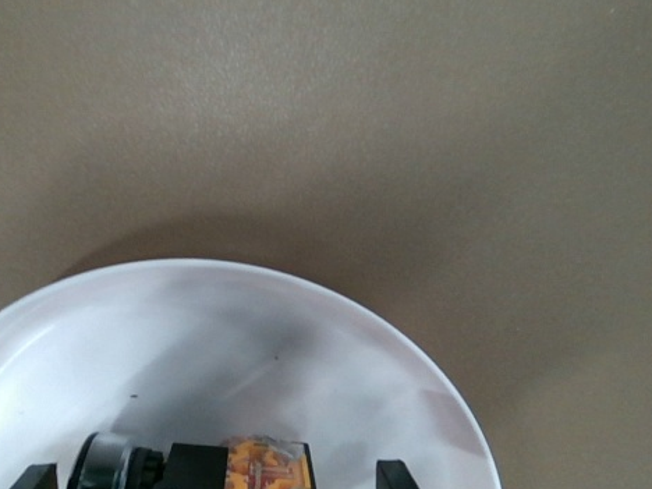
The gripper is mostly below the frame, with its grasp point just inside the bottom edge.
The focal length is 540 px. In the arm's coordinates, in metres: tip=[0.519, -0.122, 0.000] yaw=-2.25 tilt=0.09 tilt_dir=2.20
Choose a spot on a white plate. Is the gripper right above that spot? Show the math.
White plate: pixel (188, 350)
Where the gripper would land: (217, 471)
Gap right in the picture ≈ -0.008 m
Gap up in the picture ≈ 0.036 m
Picture right, in the arm's axes = (cos(yaw), sin(yaw)) = (cos(-2.25), sin(-2.25)) = (-0.628, -0.778)
Picture up, in the arm's axes = (-sin(yaw), cos(yaw)) = (0.778, -0.628)
Move = gap right · picture right + gap up · picture up = -0.008 · (-0.628, -0.778) + 0.036 · (0.778, -0.628) = (0.033, -0.016) m
Target = tip + move = (0.519, -0.122) + (0.033, -0.016) = (0.552, -0.138) m
Length of the move = √(0.033² + (-0.016)²) = 0.037 m
Lined up (within 0.02 m)? 0.037 ≥ 0.02, so no
